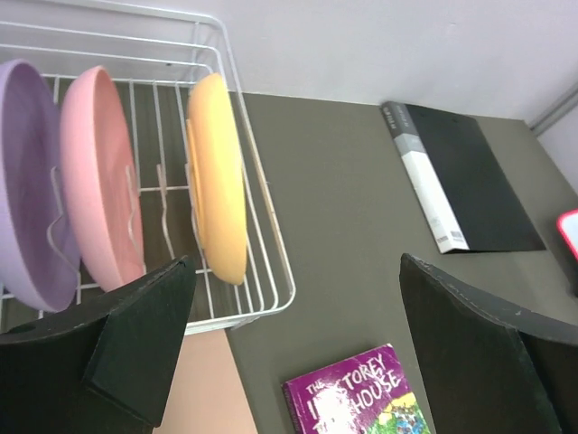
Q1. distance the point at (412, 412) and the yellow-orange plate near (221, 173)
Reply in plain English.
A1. About 0.318 meters.

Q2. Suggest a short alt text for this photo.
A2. Gripper above a table with a dish rack and books

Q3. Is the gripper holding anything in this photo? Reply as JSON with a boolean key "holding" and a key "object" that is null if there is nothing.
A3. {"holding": false, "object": null}

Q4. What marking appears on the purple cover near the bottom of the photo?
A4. It has large white lettering, including the words "STOREY" and "HOUSE", above a colourful illustration.

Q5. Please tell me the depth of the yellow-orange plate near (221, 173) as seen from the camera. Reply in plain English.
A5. The depth is 0.242 meters.

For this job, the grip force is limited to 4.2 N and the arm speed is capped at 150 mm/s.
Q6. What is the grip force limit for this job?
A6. The grip force limit is 4.2 N.

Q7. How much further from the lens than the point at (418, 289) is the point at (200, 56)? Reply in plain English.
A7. The point at (200, 56) sits 0.385 meters further back.

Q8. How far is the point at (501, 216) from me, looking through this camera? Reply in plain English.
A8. The camera is 0.616 meters from the point at (501, 216).

